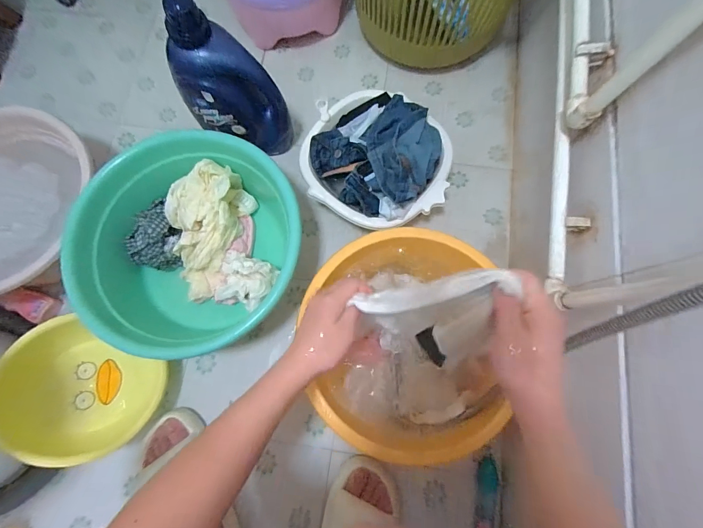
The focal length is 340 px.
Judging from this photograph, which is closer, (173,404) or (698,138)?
(698,138)

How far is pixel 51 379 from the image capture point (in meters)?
0.566

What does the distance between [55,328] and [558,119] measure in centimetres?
86.5

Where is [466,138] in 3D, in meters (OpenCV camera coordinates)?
(0.260, -0.284, 0.766)

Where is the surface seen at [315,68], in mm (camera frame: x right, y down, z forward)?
(-86, -466, 800)

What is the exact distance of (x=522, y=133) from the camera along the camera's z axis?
0.712m

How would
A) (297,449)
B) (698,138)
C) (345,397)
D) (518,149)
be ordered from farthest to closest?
(518,149), (297,449), (345,397), (698,138)

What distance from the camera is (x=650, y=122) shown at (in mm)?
372

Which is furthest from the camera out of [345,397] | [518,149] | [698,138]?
[518,149]

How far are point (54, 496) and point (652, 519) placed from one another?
835 mm

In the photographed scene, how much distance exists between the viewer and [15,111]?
0.571m

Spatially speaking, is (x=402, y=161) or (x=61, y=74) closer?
(x=402, y=161)

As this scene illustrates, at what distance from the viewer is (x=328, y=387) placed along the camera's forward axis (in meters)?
0.556

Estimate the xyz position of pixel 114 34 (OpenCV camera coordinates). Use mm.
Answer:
(-599, -579, 836)

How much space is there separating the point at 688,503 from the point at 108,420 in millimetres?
773

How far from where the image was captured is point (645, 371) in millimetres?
339

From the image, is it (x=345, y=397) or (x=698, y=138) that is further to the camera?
(x=345, y=397)

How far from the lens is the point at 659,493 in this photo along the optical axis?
1.013ft

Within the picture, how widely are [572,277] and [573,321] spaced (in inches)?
3.45

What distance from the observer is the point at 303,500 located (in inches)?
23.67

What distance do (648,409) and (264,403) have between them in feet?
1.219

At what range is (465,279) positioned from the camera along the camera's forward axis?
331 mm

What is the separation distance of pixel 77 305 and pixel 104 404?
0.657 feet
